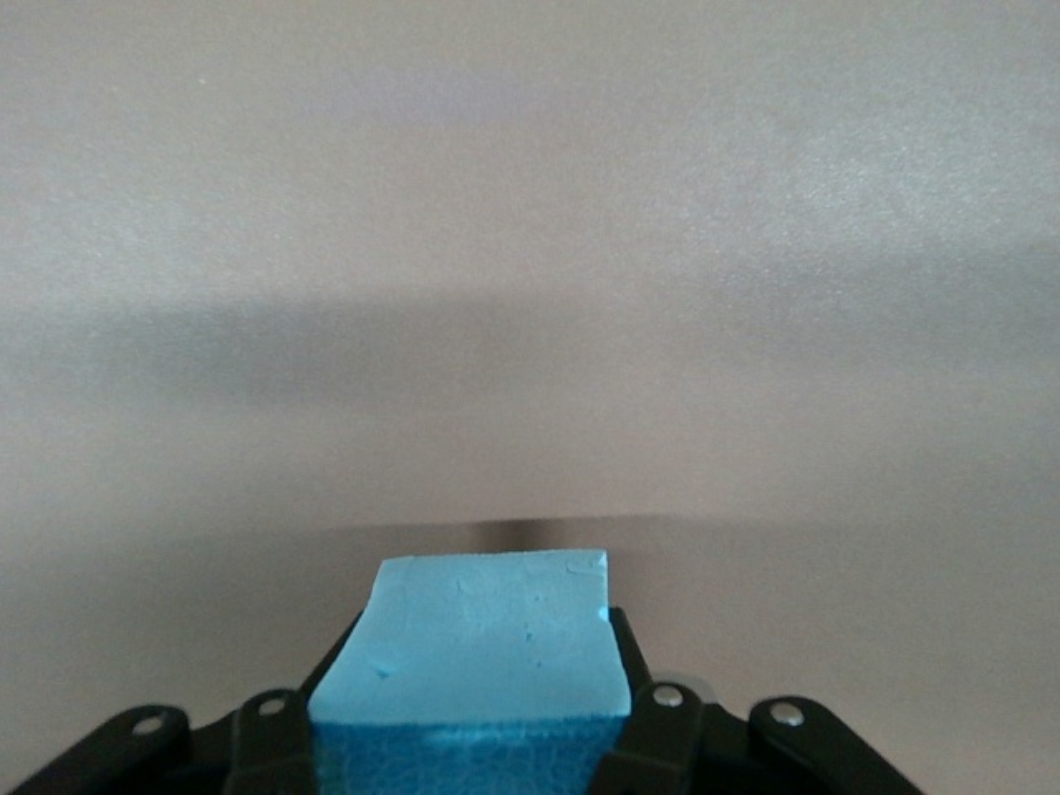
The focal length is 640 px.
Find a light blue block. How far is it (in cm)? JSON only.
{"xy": [476, 679], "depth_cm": 11.5}
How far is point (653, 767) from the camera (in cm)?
8.8
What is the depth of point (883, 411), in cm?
18.3
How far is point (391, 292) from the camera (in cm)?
18.3
